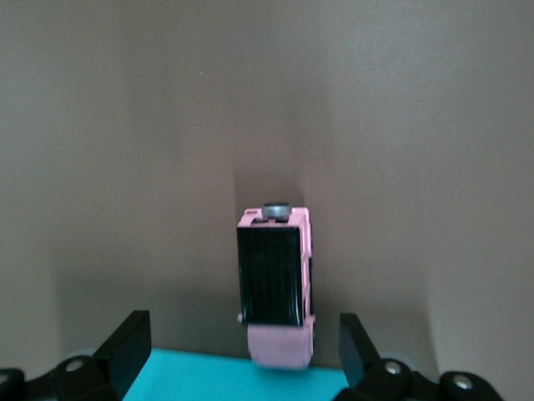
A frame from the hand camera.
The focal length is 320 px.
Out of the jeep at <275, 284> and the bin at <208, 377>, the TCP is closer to the jeep.
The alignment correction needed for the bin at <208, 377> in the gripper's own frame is 0.032 m to the left and 0.072 m down.
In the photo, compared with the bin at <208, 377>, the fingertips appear higher.
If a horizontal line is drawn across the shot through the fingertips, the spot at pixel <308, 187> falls above it.
